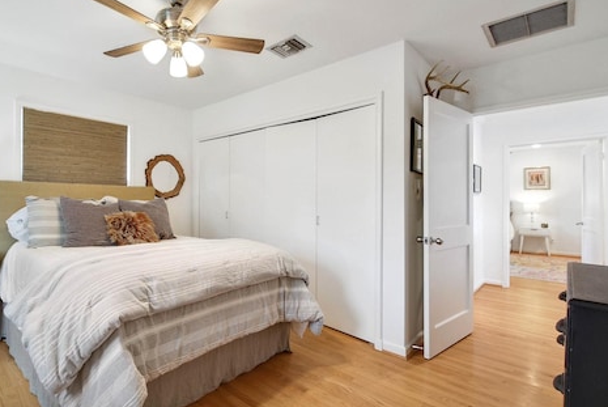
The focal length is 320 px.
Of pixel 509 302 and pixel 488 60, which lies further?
pixel 509 302

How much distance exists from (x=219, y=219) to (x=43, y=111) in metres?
2.16

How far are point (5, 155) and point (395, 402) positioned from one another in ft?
12.1

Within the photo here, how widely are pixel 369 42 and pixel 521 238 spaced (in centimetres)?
735

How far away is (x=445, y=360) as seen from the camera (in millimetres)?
2596

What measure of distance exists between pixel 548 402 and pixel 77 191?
4.03 meters

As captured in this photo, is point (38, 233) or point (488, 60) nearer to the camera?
point (38, 233)

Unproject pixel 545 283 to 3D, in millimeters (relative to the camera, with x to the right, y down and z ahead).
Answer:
(3490, 1178, 5308)

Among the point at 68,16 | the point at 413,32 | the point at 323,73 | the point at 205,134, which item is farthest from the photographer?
the point at 205,134

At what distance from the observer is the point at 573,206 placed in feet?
25.5

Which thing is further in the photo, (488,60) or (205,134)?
(205,134)

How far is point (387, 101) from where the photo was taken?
8.83 ft

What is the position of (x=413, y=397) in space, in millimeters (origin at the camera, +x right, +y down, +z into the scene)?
(642, 1174, 2060)

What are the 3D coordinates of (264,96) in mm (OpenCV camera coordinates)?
(-454, -1169, 3474)

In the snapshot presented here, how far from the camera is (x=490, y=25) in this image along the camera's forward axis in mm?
2468

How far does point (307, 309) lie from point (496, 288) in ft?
12.3

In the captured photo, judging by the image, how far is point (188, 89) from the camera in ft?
11.4

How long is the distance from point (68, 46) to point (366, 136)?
2.54 m

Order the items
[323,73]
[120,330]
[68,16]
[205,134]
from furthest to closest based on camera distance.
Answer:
[205,134], [323,73], [68,16], [120,330]

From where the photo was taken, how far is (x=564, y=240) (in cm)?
786

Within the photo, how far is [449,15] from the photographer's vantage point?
231cm

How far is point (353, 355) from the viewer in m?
2.56

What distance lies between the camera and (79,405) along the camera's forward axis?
124cm
